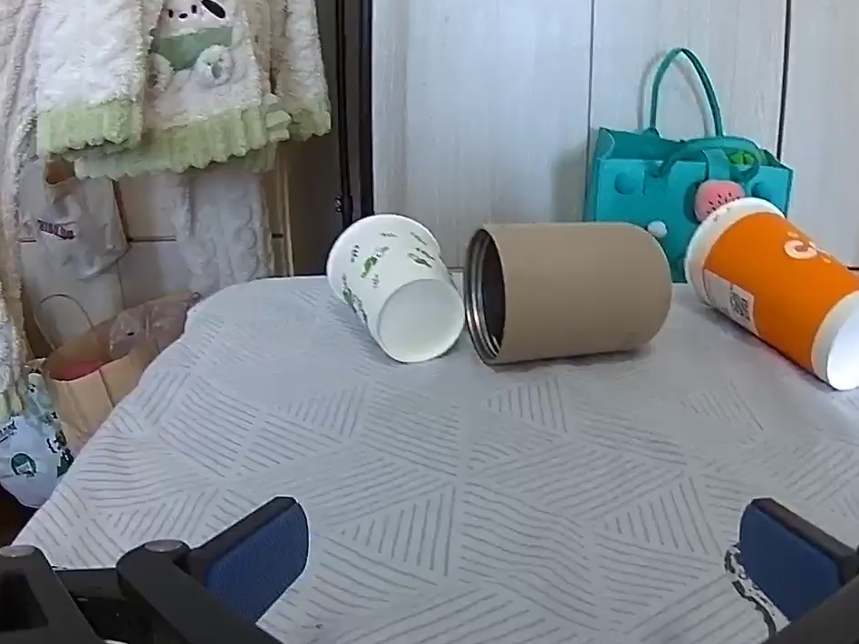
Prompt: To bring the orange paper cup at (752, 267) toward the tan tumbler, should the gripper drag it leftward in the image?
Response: yes

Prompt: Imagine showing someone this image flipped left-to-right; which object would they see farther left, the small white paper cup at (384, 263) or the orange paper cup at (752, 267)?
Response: the orange paper cup

